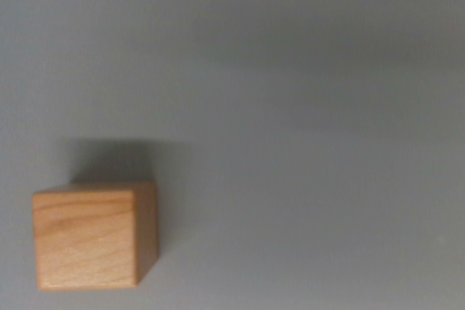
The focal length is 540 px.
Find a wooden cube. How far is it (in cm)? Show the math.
Position in the image: (95, 230)
Edges: (34, 237), (157, 234)
Size in the image = √((157 - 34)² + (237 - 234)²) = 123 px
Real size ≈ 5.7 cm
Depth = focal length · real size / size in the image = 540 · 5.7 / 123 = 25.0 cm
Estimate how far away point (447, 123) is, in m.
0.288
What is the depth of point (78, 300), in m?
0.285
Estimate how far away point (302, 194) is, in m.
0.286
